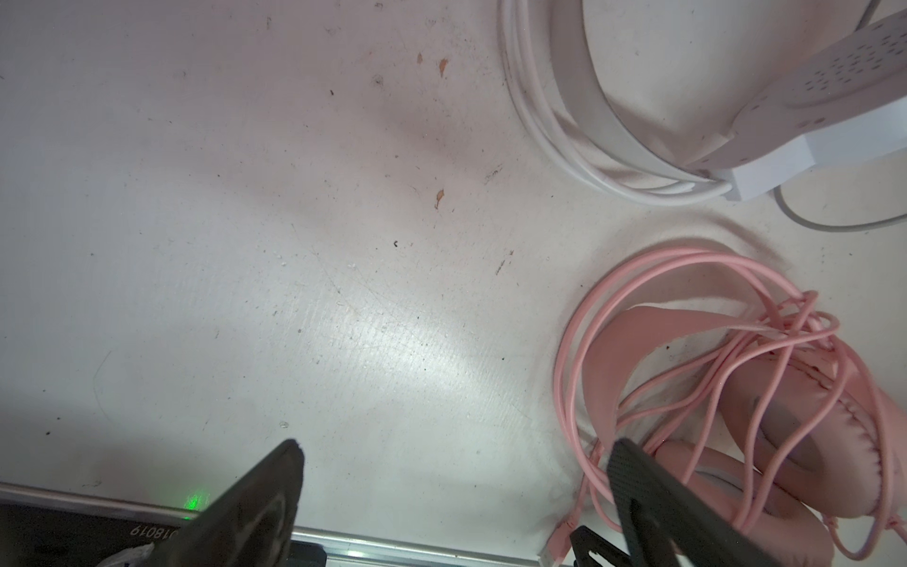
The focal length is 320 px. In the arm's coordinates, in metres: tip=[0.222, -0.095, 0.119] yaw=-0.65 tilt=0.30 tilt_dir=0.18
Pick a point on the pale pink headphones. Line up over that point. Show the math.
Pale pink headphones: at (817, 428)
Spot straight below the gripper: (415, 318)
Offset right in the image ≈ 0.231 m
Offset up in the image ≈ -0.054 m
Image right, in the arm's axes = (cos(yaw), sin(yaw)) = (cos(-0.65), sin(-0.65)) = (0.796, -0.605)
Image up, in the arm's axes = (-sin(yaw), cos(yaw)) = (0.605, 0.796)
Move = offset right × image right + offset up × image up = 0.231 × (0.796, -0.605) + (-0.054) × (0.605, 0.796) = (0.151, -0.183) m
Target = tip + move = (0.222, -0.095) + (0.151, -0.183) = (0.373, -0.278) m
Length of the move = √(0.151² + (-0.183)²) = 0.237 m
Already lined up (within 0.02 m)? 0.237 ≥ 0.02, so no
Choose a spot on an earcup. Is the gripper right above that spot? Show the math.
Earcup: at (789, 532)
Spot straight below the gripper: (415, 318)
Offset right in the image ≈ 0.218 m
Offset up in the image ≈ -0.116 m
Image right, in the arm's axes = (cos(yaw), sin(yaw)) = (cos(-0.65), sin(-0.65)) = (0.796, -0.605)
Image up, in the arm's axes = (-sin(yaw), cos(yaw)) = (0.605, 0.796)
Move = offset right × image right + offset up × image up = 0.218 × (0.796, -0.605) + (-0.116) × (0.605, 0.796) = (0.103, -0.224) m
Target = tip + move = (0.222, -0.095) + (0.103, -0.224) = (0.325, -0.319) m
Length of the move = √(0.103² + (-0.224)²) = 0.247 m
Lined up (within 0.02 m)? 0.247 ≥ 0.02, so no
